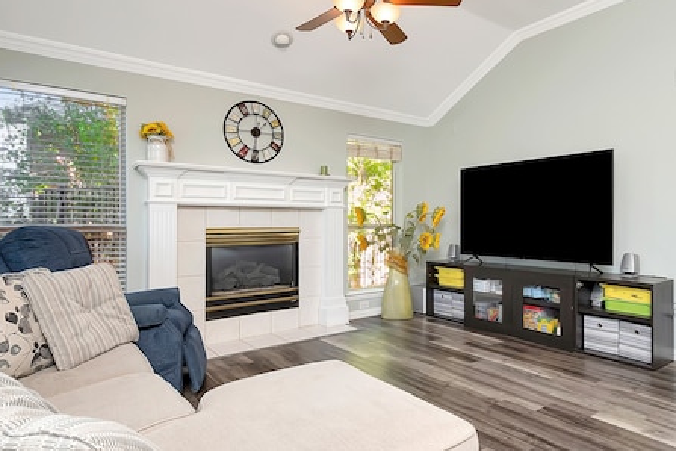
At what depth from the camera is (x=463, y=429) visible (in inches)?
51.3

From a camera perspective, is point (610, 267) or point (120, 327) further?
point (610, 267)

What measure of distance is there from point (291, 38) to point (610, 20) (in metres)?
2.75

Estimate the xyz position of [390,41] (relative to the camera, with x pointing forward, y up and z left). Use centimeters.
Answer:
(297, 123, -36)

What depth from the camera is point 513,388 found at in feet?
9.11

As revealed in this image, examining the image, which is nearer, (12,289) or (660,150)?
(12,289)

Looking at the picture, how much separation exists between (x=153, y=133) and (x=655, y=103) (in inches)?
159

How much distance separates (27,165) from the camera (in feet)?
11.7

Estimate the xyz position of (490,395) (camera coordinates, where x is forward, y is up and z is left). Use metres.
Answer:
(2.68, -1.05, -0.95)

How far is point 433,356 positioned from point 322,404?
7.38 ft

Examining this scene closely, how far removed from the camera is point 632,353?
3093 millimetres

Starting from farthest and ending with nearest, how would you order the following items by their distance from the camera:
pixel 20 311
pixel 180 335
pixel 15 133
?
pixel 15 133 → pixel 180 335 → pixel 20 311

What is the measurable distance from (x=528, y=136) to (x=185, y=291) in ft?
11.5

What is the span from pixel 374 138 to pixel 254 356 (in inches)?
108

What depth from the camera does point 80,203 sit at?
3.73m

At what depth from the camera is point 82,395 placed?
5.94ft

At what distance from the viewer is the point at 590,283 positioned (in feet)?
11.5

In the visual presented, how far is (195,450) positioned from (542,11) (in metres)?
4.33

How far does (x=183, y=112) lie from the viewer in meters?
4.12

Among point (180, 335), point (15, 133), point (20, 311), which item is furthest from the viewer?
point (15, 133)

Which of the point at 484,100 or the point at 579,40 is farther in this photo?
the point at 484,100

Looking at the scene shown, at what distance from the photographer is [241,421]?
140 cm

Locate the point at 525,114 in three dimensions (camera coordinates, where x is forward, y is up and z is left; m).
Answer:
(4.32, 1.12, -1.90)
